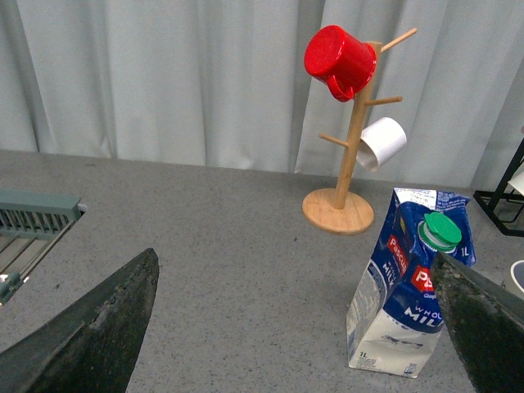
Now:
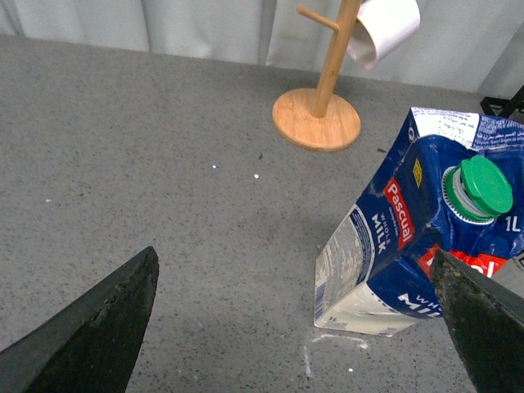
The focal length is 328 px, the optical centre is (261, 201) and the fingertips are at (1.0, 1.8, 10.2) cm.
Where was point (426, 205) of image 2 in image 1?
[409, 241]
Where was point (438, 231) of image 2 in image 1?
[417, 255]
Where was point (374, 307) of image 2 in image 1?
[391, 328]
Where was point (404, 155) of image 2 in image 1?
[394, 217]
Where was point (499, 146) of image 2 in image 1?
[450, 207]
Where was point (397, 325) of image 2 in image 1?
[416, 359]
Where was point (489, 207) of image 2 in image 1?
[446, 240]
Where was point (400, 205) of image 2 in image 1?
[399, 251]
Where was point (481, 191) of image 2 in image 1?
[438, 230]
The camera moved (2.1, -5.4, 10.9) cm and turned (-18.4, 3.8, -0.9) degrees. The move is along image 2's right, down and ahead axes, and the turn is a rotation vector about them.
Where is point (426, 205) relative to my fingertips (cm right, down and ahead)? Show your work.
Match in image 1: (409, 241)
Lens distortion: small
Corrected for the turn = (409, 241) rotated by (18.4, -3.8, 0.9) degrees = (385, 137)
Parallax in y = 137 − 205 = -68 px
Pixels from centre = 137 − 201 = -64 px
Depth = (focal length × move down − pixels from centre × move ahead) / parallax = (328 × (-5.4) − (-64) × 10.9) / (-68) = (-1771.2 − (-697.6)) / (-68) = -1073.6 / (-68) = 15.8 cm
Right of the camera = (x − centre x) × depth / focal length = (426 − 261) × 15.8 / 328 = 7.9 cm
Down from the camera = (y − centre y) × depth / focal length = (205 − 201) × 15.8 / 328 = 0.2 cm
Offset = (right, down, depth) − fingertips = (7.9, 0.2, 15.8) − (1.0, 1.8, 10.2) = (6.9, -1.6, 5.6) cm
Between the fingers? no
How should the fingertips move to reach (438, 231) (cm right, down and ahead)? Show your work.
Match in image 1: (417, 255)
Lens distortion: small
Corrected for the turn = (417, 255) rotated by (18.4, -3.8, 0.9) degrees = (391, 151)
Parallax in y = 151 − 231 = -80 px
Pixels from centre = 151 − 201 = -50 px
Depth = (focal length × move down − pixels from centre × move ahead) / parallax = (328 × (-5.4) − (-50) × 10.9) / (-80) = (-1771.2 − (-545)) / (-80) = -1226.2 / (-80) = 15.3 cm
Right of the camera = (x − centre x) × depth / focal length = (438 − 261) × 15.3 / 328 = 8.3 cm
Down from the camera = (y − centre y) × depth / focal length = (231 − 201) × 15.3 / 328 = 1.4 cm
Offset = (right, down, depth) − fingertips = (8.3, 1.4, 15.3) − (1.0, 1.8, 10.2) = (7.3, -0.4, 5.1) cm
Between the fingers? no
